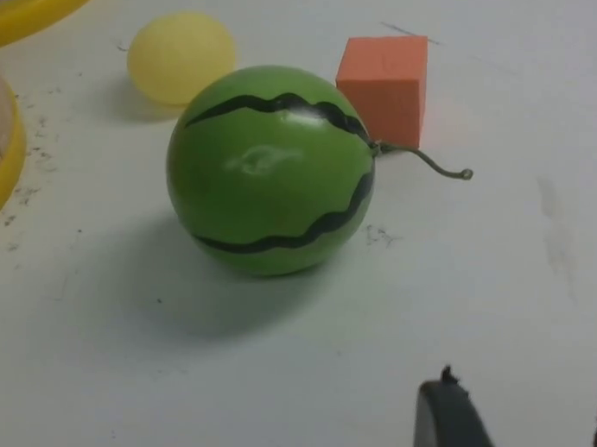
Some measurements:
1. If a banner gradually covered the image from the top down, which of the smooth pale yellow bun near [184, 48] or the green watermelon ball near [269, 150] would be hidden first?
the smooth pale yellow bun
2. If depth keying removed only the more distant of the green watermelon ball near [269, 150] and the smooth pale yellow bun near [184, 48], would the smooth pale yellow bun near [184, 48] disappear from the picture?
yes
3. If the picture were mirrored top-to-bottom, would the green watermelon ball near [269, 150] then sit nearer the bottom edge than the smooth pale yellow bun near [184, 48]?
no
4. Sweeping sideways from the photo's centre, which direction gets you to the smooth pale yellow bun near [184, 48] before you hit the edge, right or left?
left
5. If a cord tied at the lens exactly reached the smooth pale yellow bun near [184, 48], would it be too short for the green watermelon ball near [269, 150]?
no
